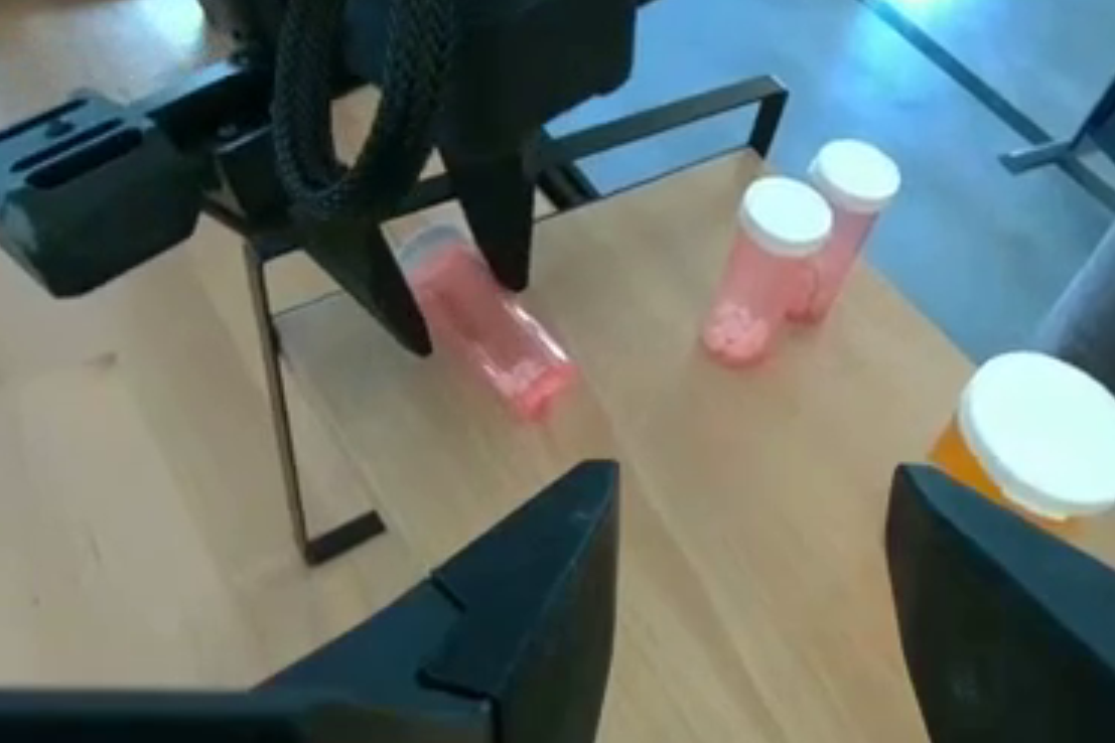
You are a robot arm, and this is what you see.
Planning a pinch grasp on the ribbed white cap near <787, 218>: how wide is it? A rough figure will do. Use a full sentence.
A grasp on the ribbed white cap near <787, 218> requires a jaw opening of about 3 cm.
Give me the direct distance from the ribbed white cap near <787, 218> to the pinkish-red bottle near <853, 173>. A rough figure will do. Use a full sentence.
The real-world distance between the ribbed white cap near <787, 218> and the pinkish-red bottle near <853, 173> is approximately 3 cm.
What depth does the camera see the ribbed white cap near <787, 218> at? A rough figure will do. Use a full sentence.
The distance from the camera to the ribbed white cap near <787, 218> is 29 cm.
